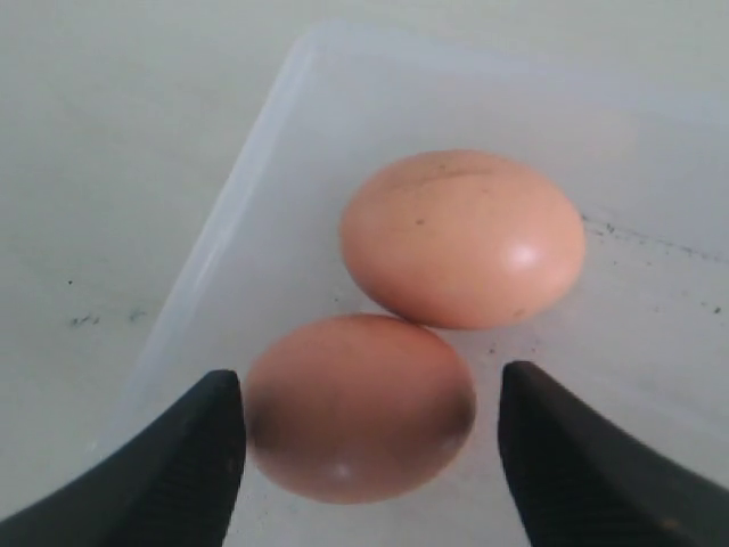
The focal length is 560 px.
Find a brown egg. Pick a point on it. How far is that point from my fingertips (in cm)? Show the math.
Where the fingertips would meet: at (369, 409), depth: about 12.0 cm
Brown egg: at (360, 401), depth: about 11.7 cm
Forward = object depth - fingertip depth = 11.7 - 12.0 = -0.3 cm
Right of the fingertips: about -0.2 cm
Down from the fingertips: about -0.3 cm
Distance = sqrt(forward^2 + right^2 + down^2) = sqrt((-0.3)^2 + (-0.2)^2 + (-0.3)^2) = 0.5 cm
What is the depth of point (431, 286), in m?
0.124
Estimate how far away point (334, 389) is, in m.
0.119
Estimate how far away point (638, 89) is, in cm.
16.0
